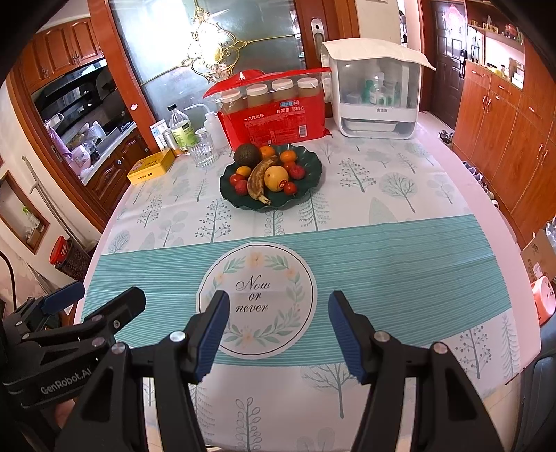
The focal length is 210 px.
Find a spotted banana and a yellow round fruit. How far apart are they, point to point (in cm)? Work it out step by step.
Spotted banana: at (259, 178), depth ~ 44.4 cm
Yellow round fruit: at (276, 177), depth ~ 42.2 cm
Offset in the image plane ~ 3.7 cm
Depth offset = 44.4 - 42.2 = 2.2 cm
Total distance = sqrt(offset in the image plane**2 + depth offset**2) = sqrt(3.7**2 + 2.2**2) = 4.3 cm
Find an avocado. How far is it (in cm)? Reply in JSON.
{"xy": [247, 154], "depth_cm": 48.2}
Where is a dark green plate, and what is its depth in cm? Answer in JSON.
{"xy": [313, 173], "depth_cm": 45.6}
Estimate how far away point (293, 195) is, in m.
0.43
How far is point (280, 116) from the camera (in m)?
0.49
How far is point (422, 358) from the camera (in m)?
0.06
